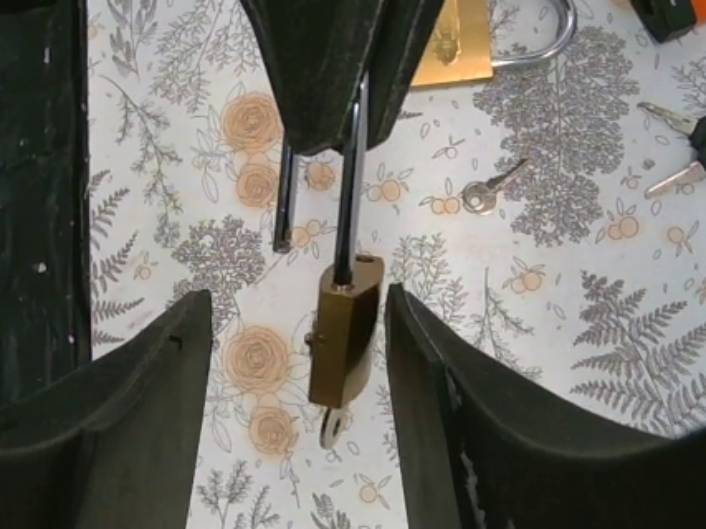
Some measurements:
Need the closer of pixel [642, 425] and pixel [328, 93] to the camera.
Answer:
pixel [328, 93]
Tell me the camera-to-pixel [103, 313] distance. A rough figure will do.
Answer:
403 millimeters
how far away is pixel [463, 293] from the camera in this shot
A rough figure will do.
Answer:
375 millimeters
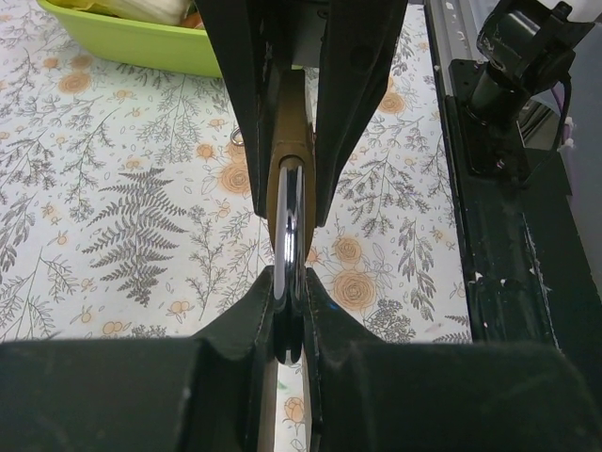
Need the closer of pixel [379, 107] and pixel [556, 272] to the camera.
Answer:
pixel [556, 272]
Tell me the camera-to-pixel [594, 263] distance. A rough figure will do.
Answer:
373 millimeters
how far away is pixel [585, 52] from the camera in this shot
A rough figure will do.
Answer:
541 millimeters
